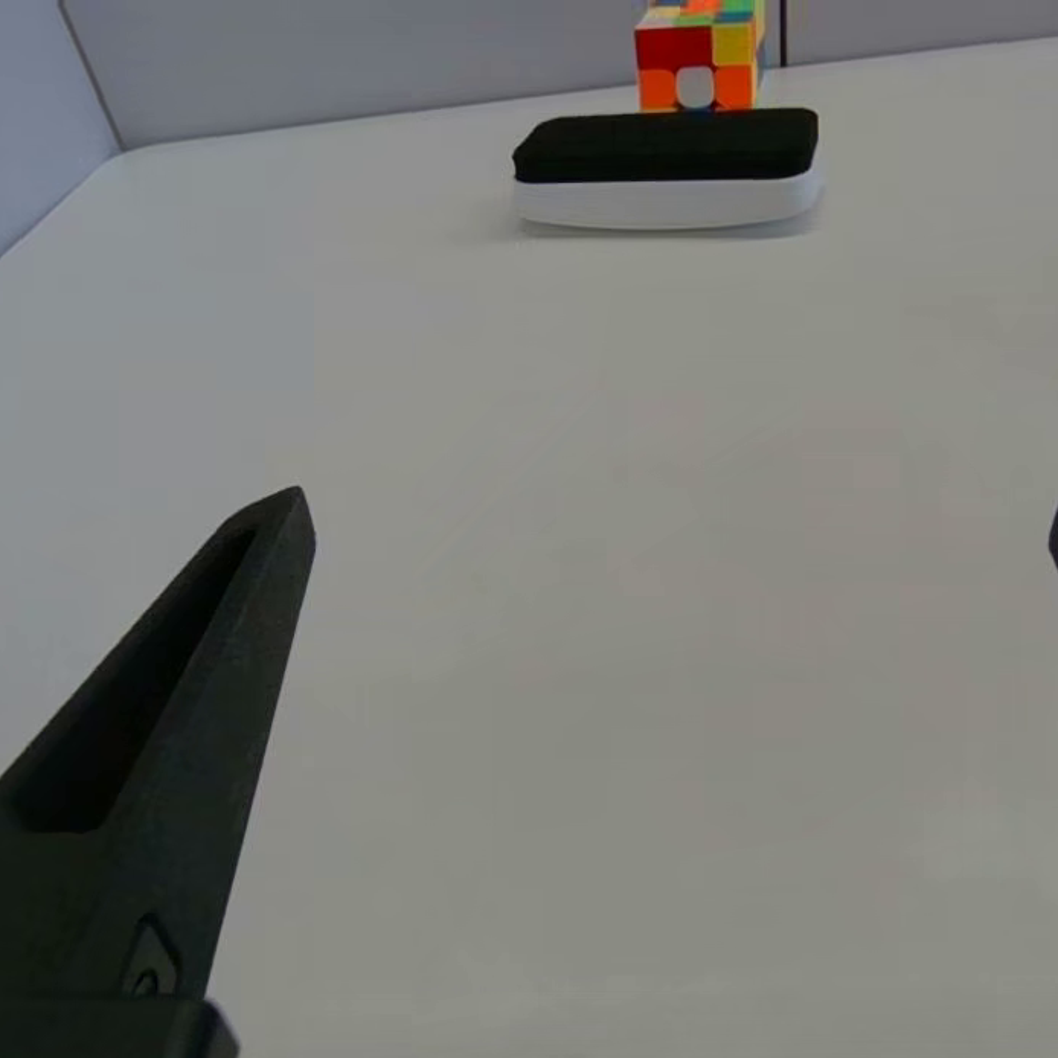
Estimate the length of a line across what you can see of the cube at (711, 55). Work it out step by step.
Actual span: about 5.8 cm
Endpoints: (636, 55), (759, 55)
Span in the image = 759 - 636 = 123 px
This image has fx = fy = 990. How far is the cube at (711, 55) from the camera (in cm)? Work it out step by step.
Distance from the camera = focal length * actual span / span in the image = 990 * 5.8 / 123 = 46.7 cm
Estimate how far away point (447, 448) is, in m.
0.315
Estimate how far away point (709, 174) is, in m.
0.397
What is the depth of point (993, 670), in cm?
22.3
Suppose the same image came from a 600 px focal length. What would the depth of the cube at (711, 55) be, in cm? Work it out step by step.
Distance from the camera = focal length * actual span / span in the image = 600 * 5.8 / 123 = 28.3 cm
